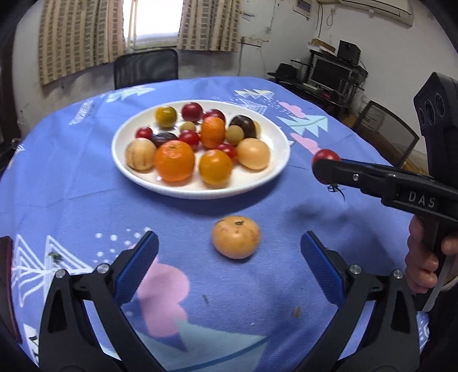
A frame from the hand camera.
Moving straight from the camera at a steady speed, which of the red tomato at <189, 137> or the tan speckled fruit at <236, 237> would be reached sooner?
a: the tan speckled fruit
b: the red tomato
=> a: the tan speckled fruit
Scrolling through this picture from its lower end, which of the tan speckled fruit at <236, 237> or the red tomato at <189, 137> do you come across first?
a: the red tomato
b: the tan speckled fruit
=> b: the tan speckled fruit
